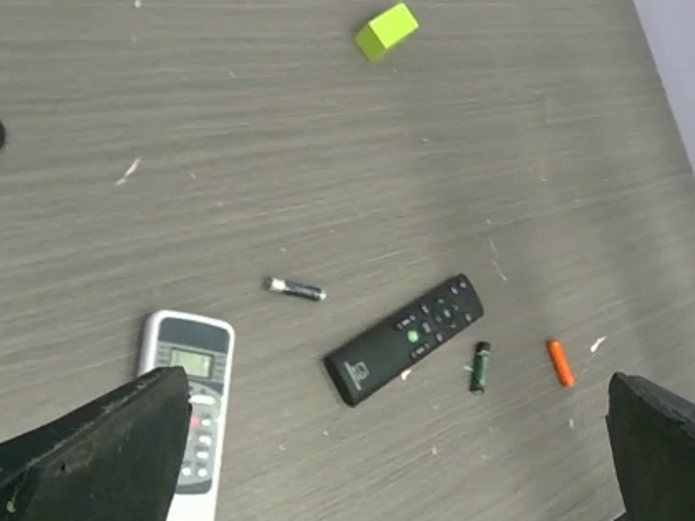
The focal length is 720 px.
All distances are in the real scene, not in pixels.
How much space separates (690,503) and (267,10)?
0.53 meters

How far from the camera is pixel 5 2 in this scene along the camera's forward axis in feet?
1.51

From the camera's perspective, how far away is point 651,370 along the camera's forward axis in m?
0.70

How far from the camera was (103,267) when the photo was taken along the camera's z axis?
447mm

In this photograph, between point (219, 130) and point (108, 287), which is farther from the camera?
point (219, 130)

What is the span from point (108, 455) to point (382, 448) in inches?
16.67

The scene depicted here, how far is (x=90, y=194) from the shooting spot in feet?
1.50

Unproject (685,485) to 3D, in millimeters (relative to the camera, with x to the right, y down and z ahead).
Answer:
(49, 32, 98)

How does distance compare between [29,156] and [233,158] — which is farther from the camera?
[233,158]

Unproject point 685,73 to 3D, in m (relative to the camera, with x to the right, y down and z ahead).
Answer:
(0.416, -0.229, 0.853)

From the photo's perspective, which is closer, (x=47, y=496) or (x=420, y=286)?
(x=47, y=496)

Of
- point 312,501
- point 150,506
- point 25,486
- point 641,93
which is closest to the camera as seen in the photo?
point 25,486

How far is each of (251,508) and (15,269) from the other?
0.20m

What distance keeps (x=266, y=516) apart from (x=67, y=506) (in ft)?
1.26

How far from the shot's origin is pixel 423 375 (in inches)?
21.72

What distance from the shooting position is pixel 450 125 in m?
0.64

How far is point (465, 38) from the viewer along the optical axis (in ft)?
2.24

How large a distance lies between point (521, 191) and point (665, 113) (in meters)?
0.31

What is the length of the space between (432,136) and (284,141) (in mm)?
147

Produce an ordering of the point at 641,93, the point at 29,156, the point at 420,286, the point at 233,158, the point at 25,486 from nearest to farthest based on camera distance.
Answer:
the point at 25,486 → the point at 29,156 → the point at 233,158 → the point at 420,286 → the point at 641,93

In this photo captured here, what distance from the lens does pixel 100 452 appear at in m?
0.10

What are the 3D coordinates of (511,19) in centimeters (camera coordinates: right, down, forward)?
(16.9, -24.6, 72.8)

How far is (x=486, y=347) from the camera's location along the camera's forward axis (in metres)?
0.59
